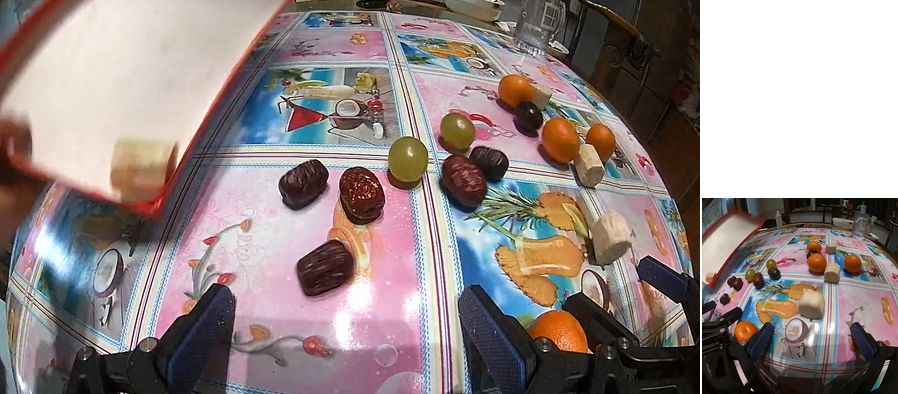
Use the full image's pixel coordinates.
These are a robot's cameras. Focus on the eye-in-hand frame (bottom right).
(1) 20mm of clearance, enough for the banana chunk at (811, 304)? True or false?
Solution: False
